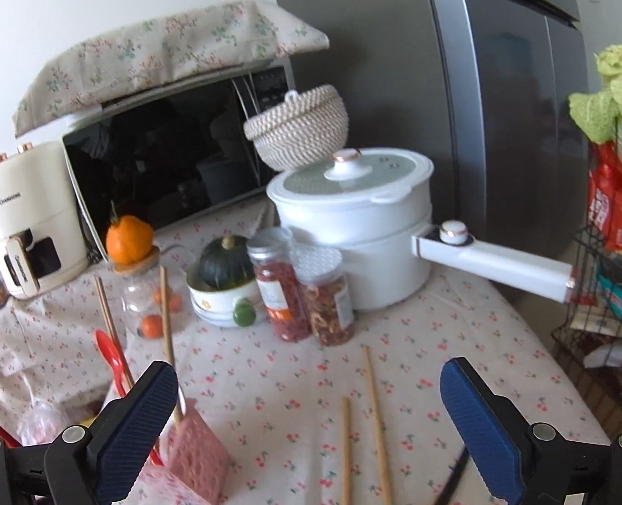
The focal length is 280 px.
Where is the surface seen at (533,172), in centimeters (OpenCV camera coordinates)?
(53.3, -19.6, 66.5)

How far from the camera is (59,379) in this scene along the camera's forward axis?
54.9 cm

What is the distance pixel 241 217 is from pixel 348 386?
0.46 metres

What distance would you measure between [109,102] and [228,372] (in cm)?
48.9

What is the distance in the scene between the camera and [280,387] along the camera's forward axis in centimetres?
38.6

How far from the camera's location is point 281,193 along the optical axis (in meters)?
0.45

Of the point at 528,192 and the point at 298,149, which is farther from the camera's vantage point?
the point at 528,192

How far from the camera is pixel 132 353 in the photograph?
1.571 ft

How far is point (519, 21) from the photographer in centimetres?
49.4

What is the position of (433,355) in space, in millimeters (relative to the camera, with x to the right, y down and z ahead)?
(150, 125, 381)

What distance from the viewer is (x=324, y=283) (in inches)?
15.26

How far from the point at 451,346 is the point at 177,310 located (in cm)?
44.8

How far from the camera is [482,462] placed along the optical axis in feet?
0.23

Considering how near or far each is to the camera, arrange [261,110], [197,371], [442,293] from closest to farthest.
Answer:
[197,371] < [442,293] < [261,110]

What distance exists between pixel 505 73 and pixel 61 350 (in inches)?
41.90

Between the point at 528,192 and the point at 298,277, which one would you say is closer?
the point at 298,277

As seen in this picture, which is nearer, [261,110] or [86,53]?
[86,53]

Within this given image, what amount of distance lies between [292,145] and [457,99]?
0.31 metres

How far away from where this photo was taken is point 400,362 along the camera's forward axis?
0.38 m

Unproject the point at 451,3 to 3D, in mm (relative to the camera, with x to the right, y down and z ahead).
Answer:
(237, -426, 420)

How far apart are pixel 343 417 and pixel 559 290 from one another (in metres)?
0.27

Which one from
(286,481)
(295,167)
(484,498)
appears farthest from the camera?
(295,167)

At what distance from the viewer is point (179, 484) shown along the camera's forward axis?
0.723 ft
